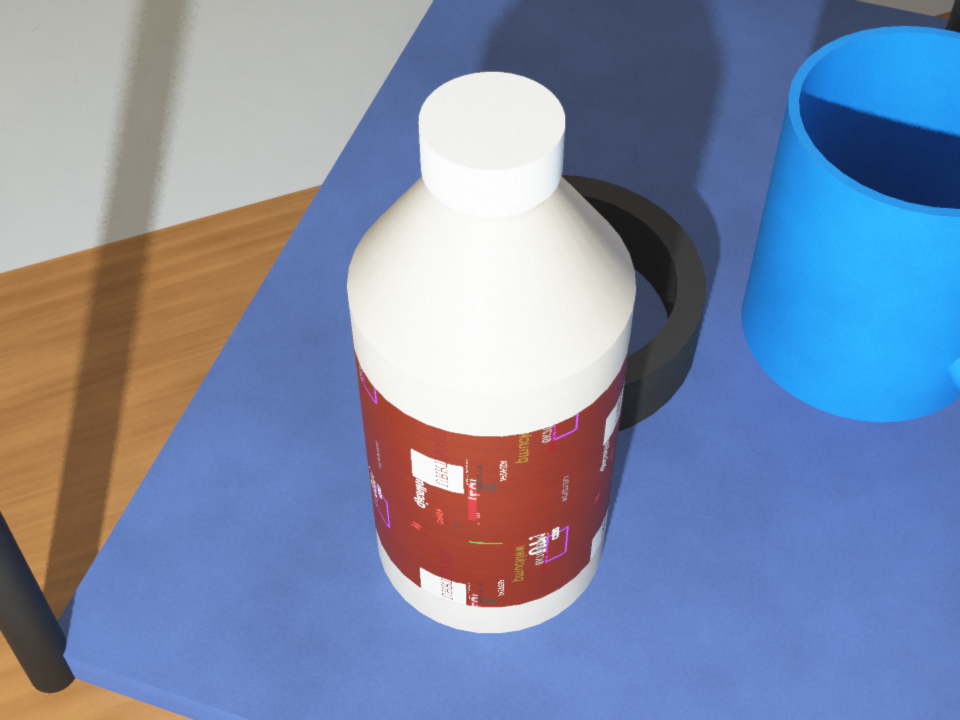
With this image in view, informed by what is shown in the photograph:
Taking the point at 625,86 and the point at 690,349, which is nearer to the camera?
the point at 690,349

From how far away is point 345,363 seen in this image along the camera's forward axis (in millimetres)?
446

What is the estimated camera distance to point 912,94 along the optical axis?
0.424m

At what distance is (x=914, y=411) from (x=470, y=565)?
0.159m

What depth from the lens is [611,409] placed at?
33.1 cm

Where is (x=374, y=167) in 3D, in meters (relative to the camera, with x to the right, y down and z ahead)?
(-0.039, -0.070, 0.503)

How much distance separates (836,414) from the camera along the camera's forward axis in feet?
1.416

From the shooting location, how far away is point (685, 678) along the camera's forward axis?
0.377 metres

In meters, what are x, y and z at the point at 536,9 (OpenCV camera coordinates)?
(0.023, -0.143, 0.560)

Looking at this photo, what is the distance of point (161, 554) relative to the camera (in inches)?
15.82

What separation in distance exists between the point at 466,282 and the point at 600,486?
0.087 meters

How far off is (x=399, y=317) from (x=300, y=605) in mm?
125

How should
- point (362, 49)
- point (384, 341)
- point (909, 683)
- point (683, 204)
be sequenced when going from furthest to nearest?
point (362, 49) > point (683, 204) > point (909, 683) > point (384, 341)

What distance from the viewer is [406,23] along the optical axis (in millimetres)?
578

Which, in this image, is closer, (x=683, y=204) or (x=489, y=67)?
(x=683, y=204)

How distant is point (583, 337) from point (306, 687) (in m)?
0.139

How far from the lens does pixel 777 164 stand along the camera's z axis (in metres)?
0.400
